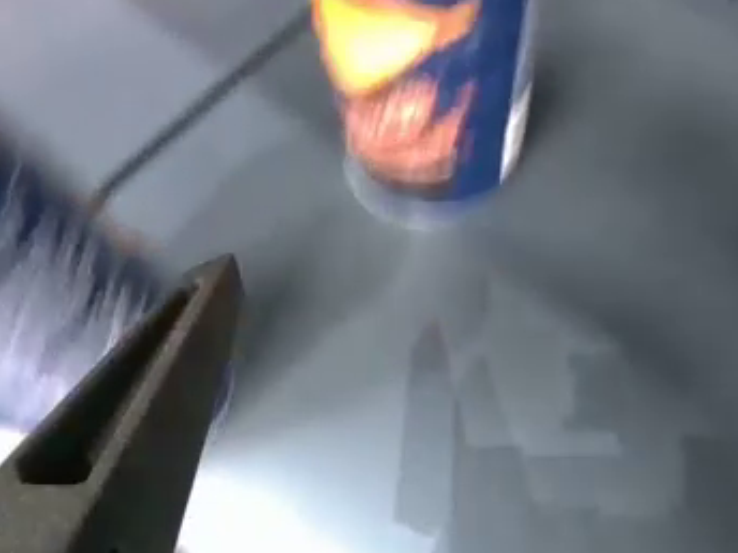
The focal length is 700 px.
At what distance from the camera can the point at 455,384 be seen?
23.1cm

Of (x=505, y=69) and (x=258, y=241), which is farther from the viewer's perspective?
(x=258, y=241)

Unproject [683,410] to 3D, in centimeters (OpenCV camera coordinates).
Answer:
(10.2, 4.4, 21.9)

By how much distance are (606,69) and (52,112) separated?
21.9 centimetres

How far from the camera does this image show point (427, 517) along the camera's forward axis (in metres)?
0.214

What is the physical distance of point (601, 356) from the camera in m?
0.229

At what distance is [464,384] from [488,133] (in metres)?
0.081

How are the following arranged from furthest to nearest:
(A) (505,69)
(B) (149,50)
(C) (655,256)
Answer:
(B) (149,50) > (C) (655,256) > (A) (505,69)

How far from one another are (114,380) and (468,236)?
175mm

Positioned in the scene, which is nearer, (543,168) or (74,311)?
(74,311)

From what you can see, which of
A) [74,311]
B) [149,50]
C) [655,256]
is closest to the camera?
[74,311]

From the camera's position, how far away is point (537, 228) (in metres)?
0.252

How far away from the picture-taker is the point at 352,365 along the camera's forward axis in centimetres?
23.8

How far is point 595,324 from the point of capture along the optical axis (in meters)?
0.234

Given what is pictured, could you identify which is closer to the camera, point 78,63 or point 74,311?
point 74,311

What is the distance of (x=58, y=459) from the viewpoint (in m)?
0.084

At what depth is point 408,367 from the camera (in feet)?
0.772

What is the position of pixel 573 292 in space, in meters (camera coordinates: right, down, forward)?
(0.071, 0.006, 0.240)

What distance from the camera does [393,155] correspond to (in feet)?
0.737

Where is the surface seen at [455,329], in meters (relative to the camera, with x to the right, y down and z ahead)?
(0.030, 0.018, 0.239)

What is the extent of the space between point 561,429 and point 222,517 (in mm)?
109

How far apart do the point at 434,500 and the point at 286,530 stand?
46 millimetres

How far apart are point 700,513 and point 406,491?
0.298 feet
